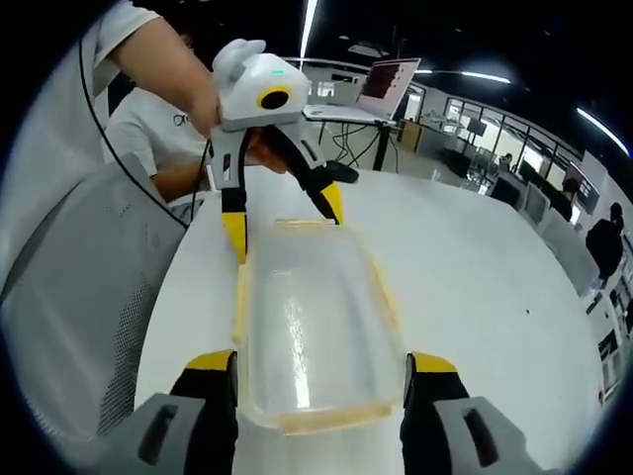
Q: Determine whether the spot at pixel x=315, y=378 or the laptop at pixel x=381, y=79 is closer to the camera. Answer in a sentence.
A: Looking at the spot at pixel x=315, y=378 and the laptop at pixel x=381, y=79, the camera sits closer to the spot at pixel x=315, y=378.
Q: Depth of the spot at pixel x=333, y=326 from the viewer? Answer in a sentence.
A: Relative to the camera, the spot at pixel x=333, y=326 sits at a depth of 0.196 metres.
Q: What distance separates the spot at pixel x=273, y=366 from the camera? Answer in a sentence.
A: From the lens, the spot at pixel x=273, y=366 is about 0.161 metres away.
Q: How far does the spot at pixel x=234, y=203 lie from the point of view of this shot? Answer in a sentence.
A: From the look of it, the spot at pixel x=234, y=203 is 0.169 metres from the camera.
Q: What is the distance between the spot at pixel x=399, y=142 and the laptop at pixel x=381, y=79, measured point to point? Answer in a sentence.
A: The distance separating the spot at pixel x=399, y=142 and the laptop at pixel x=381, y=79 is roughly 4.509 metres.
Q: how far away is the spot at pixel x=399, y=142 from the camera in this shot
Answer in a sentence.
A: The spot at pixel x=399, y=142 has a depth from the camera of 4.184 metres.
